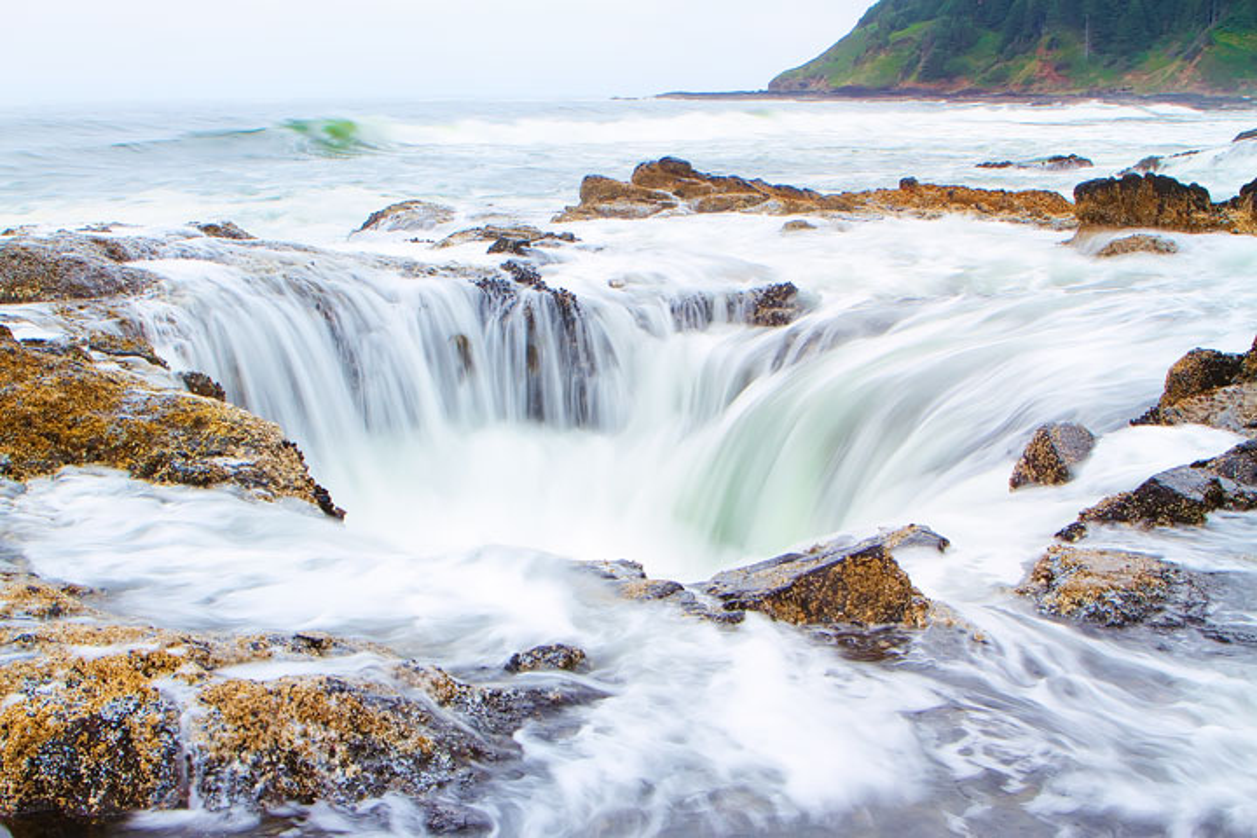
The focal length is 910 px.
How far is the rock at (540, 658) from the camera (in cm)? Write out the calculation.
Edge pixels: (508, 660), (586, 657)
Actual span ≈ 24.9 cm
Span in the image = √((586 - 508)² + (660 - 657)²) = 78 px
Depth = focal length × actual span / span in the image = 910 × 24.9 / 78 = 290.5 cm
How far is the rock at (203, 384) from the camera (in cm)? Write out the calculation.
Edge pixels: (182, 380), (225, 390)
Actual span ≈ 24.3 cm
Span in the image = √((225 - 182)² + (390 - 380)²) = 44 px
Depth = focal length × actual span / span in the image = 910 × 24.3 / 44 = 502.6 cm
